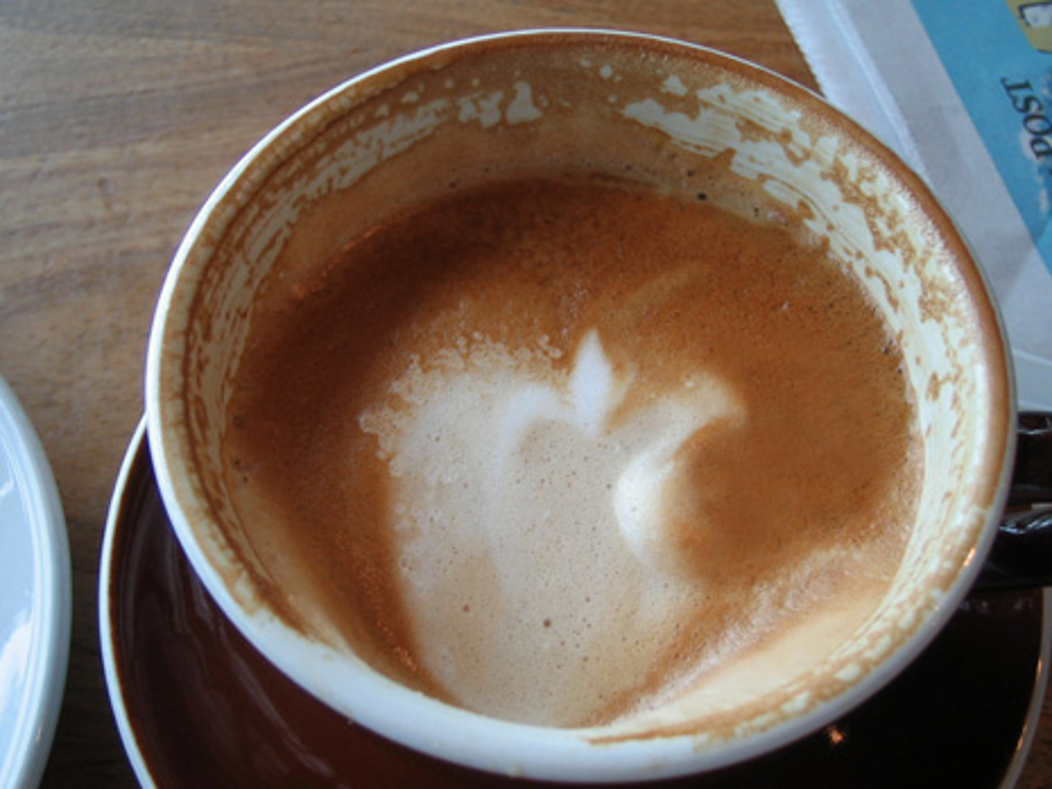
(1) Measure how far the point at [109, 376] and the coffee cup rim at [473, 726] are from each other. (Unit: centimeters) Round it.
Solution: About 10 centimetres, straight-line.
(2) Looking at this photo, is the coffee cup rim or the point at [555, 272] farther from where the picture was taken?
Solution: The point at [555, 272] is more distant.
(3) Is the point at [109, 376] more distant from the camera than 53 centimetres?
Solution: No
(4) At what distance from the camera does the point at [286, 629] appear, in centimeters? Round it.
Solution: About 17 centimetres from the camera.
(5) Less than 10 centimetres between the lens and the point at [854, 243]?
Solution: No
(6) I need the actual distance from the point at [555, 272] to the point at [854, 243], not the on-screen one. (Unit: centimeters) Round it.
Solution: Best guess: 4 centimetres.
